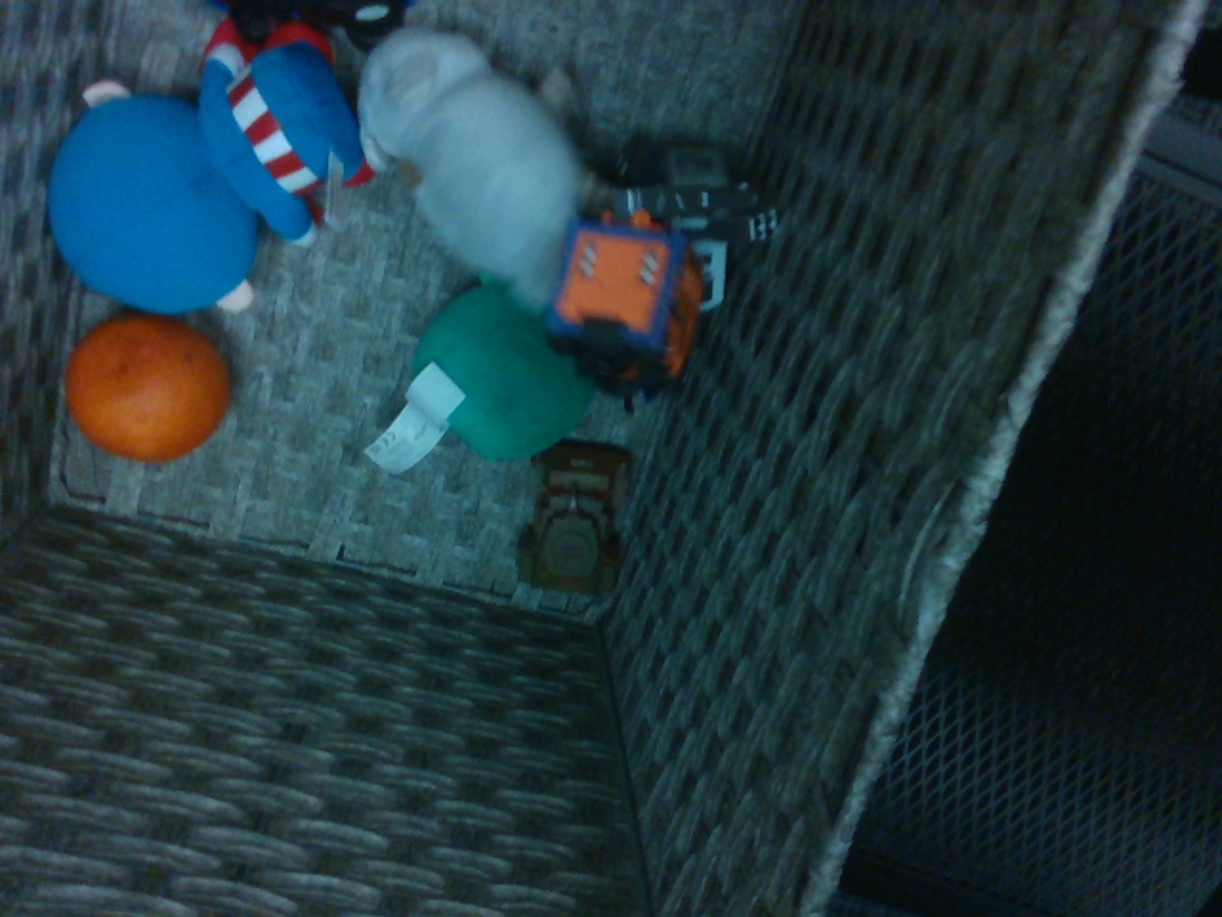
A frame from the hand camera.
Measured across, the toy car seen at (569, 543) comes to 4.2 cm.
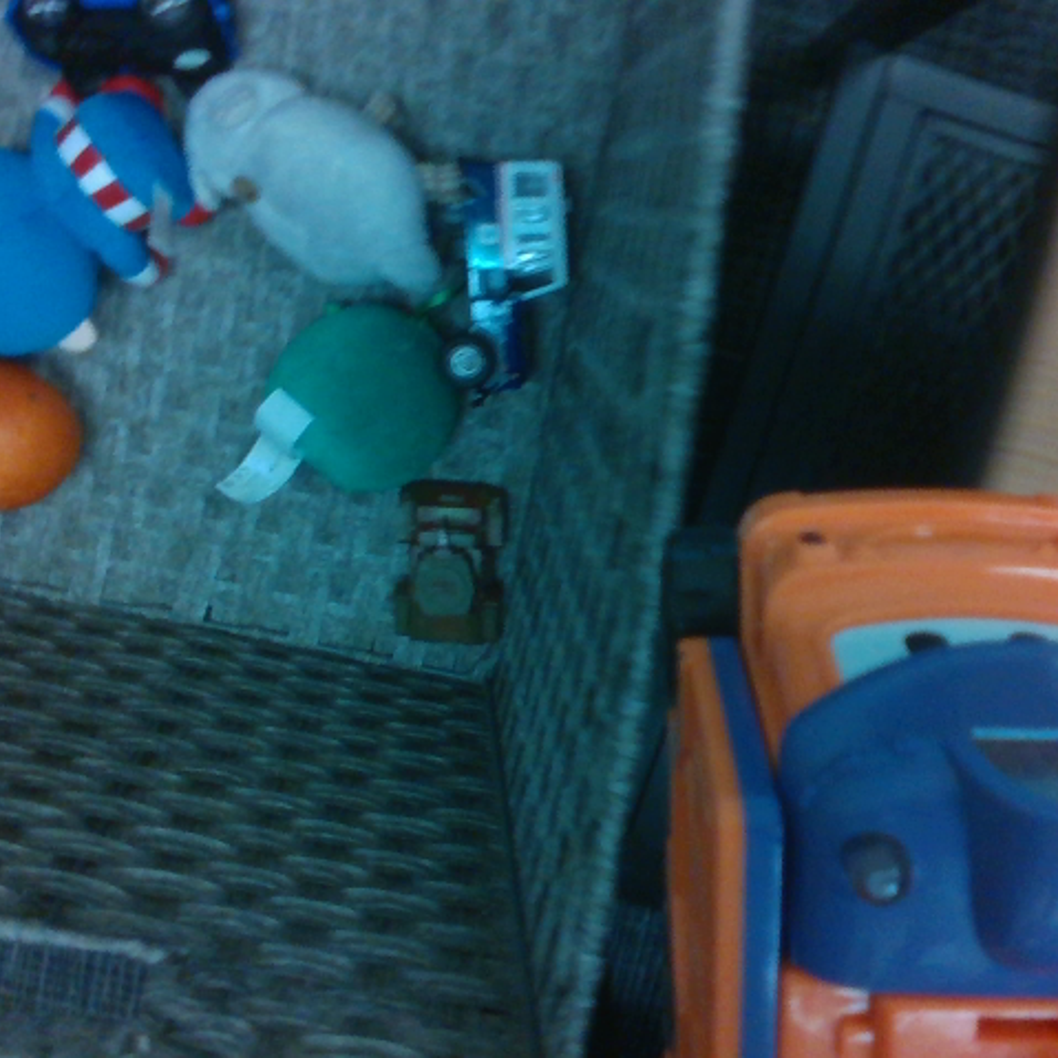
Measured across, the green plush comes to 6.7 cm.
